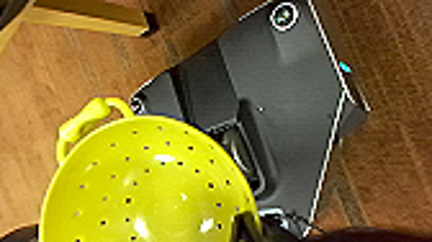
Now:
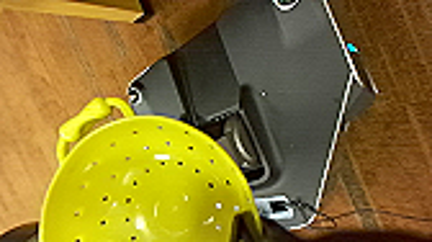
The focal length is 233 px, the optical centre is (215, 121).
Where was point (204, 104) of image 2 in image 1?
[203, 116]
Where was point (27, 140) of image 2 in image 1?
[27, 147]
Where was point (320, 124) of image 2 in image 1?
[314, 139]
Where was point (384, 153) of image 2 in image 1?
[379, 170]
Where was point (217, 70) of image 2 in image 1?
[217, 85]
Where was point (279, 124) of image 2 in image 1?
[275, 138]
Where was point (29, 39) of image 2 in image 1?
[37, 49]
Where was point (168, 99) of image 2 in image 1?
[169, 108]
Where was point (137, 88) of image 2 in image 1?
[140, 99]
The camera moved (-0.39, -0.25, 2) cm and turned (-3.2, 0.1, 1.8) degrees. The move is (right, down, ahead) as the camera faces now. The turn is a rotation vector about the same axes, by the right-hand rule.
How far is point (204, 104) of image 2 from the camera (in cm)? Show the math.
In image 1: (203, 116)
Lens distortion: small
With the camera's turn undone = (203, 116) rotated by (3.2, -0.1, -1.8) degrees = (202, 103)
Shift in x = 202 - 204 = -2 px, too small to triangulate
Depth by eye ≈ 65.5 cm
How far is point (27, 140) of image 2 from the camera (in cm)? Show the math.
In image 1: (27, 147)
Lens distortion: small
With the camera's turn undone = (27, 147) rotated by (3.2, -0.1, -1.8) degrees = (28, 140)
Shift in x = 28 - 27 = 1 px, too small to triangulate
Depth by eye ≈ 205.9 cm
